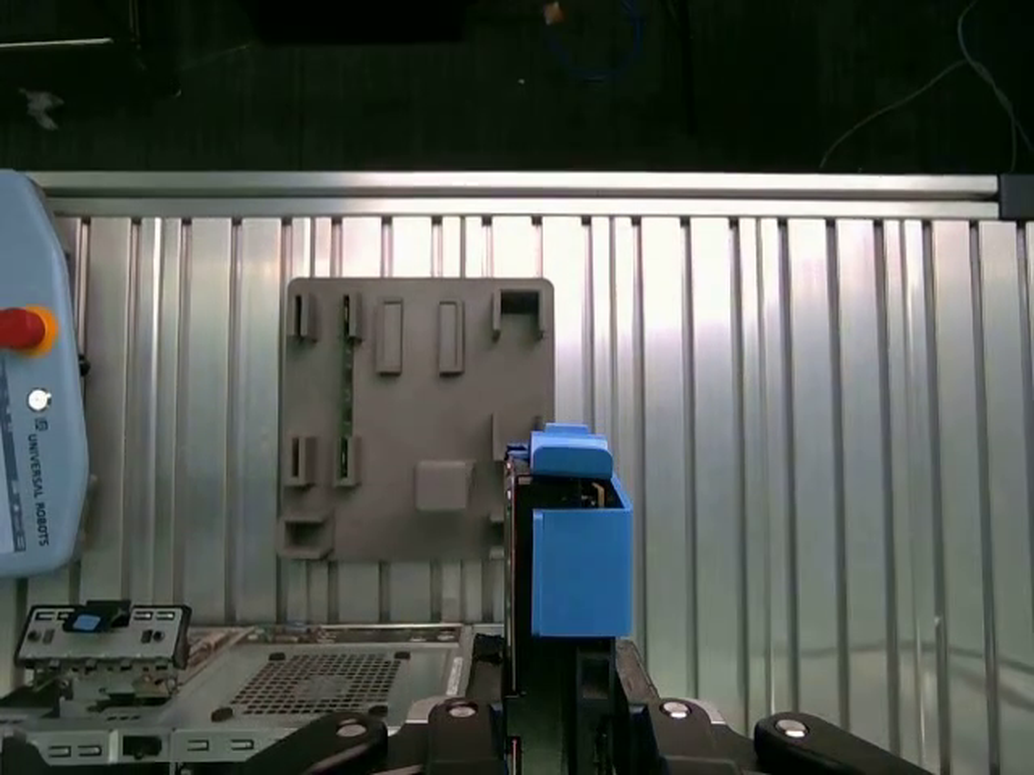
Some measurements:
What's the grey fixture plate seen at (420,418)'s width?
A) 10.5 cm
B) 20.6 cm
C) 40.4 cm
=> B)
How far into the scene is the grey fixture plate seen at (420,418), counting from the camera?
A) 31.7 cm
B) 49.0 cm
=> B)
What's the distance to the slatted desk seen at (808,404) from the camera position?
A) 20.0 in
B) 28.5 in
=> A)
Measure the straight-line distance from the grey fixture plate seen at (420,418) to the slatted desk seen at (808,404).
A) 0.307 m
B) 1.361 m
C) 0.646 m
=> A)
